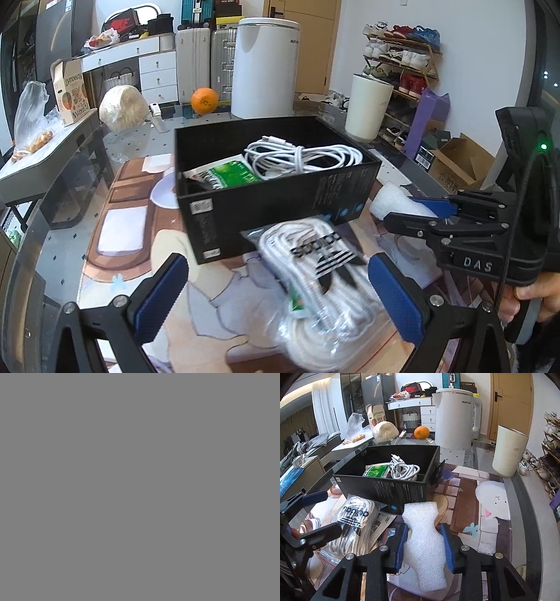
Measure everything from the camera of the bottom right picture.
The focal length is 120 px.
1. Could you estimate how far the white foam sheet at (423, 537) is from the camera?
Roughly 9.9 cm from the viewpoint.
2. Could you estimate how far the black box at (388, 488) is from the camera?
Roughly 14.8 cm from the viewpoint.
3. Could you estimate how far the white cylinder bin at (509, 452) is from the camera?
Roughly 20.0 cm from the viewpoint.
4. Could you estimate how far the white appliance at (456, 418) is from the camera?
Roughly 31.7 cm from the viewpoint.
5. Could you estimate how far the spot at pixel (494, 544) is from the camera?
Roughly 12.8 cm from the viewpoint.
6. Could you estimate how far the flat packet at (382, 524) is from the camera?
Roughly 16.4 cm from the viewpoint.
